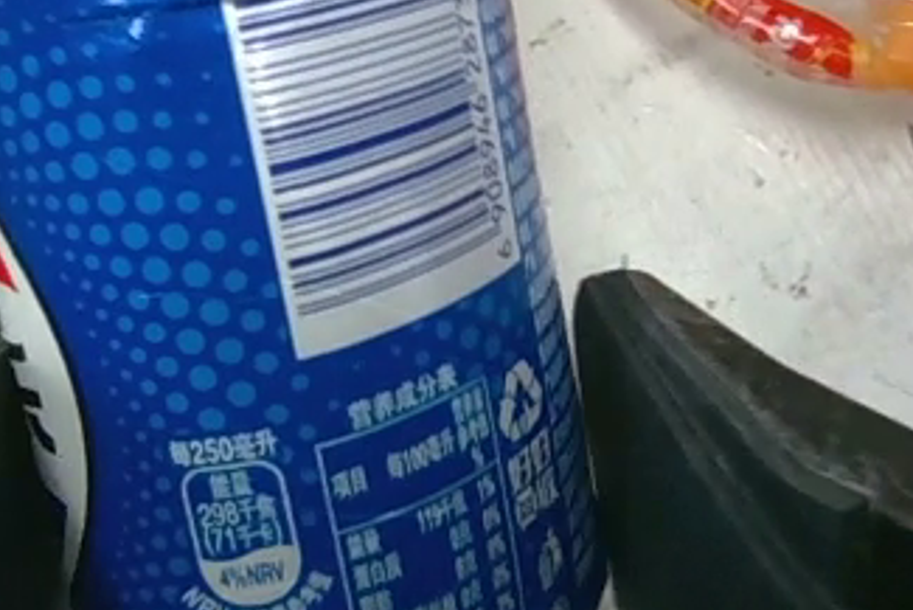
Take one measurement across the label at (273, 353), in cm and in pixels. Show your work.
Real span ~ 4.8 cm
Opposite edges: (25, 393), (563, 307)
Span in pixels = sqrt((563 - 25)**2 + (393 - 307)**2) = 545 px
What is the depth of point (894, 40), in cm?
30.3
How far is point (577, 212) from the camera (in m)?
0.38
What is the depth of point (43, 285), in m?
0.10
